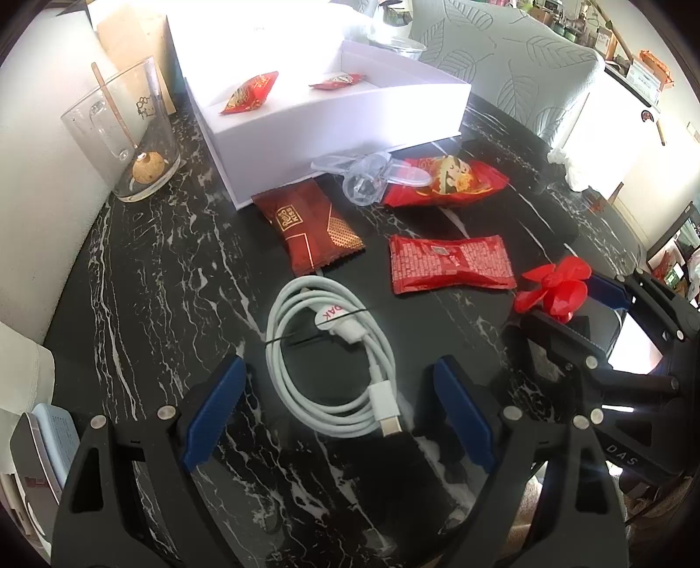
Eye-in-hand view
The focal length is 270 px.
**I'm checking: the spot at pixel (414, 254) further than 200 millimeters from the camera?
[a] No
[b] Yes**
a

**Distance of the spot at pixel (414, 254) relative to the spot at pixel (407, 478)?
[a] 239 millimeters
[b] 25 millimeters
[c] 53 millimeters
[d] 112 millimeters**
d

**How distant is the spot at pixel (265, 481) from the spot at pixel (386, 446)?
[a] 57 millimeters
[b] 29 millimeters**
a

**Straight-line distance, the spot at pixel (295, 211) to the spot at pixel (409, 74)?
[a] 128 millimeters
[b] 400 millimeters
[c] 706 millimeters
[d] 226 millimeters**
d

